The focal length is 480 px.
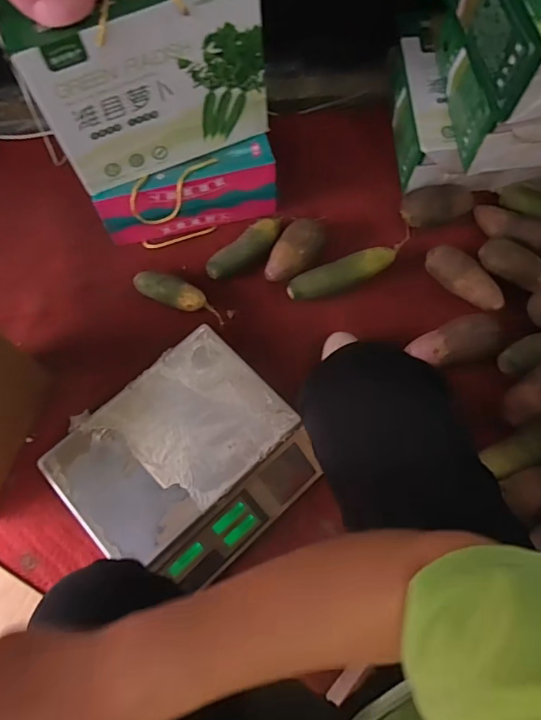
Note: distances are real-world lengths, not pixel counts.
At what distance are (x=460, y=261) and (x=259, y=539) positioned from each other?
59.3 centimetres

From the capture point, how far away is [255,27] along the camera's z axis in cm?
74.0

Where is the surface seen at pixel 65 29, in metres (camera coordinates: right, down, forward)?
(-0.275, -0.443, 0.648)

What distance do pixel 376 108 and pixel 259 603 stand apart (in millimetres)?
1137

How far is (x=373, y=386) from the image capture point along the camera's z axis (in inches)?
17.92

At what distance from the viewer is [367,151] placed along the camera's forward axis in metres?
1.164

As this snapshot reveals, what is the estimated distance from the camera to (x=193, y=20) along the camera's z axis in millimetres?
686

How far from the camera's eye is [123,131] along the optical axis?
0.792 metres

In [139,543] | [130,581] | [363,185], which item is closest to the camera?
[130,581]

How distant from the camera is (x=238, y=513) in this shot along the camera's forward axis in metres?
0.735

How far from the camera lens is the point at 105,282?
0.972 metres

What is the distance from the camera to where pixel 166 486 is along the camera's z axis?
0.706 m

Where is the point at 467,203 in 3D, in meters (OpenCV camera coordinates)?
(0.400, -0.317, 0.980)

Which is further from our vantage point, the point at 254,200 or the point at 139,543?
the point at 254,200

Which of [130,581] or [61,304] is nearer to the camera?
[130,581]

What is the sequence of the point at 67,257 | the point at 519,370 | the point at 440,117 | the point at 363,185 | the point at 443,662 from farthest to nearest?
the point at 363,185 → the point at 67,257 → the point at 440,117 → the point at 519,370 → the point at 443,662

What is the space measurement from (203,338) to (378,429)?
41.3 centimetres

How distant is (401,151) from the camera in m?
1.010

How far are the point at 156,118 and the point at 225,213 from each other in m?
0.229

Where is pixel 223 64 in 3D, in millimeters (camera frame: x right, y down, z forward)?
(-74, -467, 764)

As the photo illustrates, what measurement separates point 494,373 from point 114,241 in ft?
2.472

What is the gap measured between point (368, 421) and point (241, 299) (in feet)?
1.787
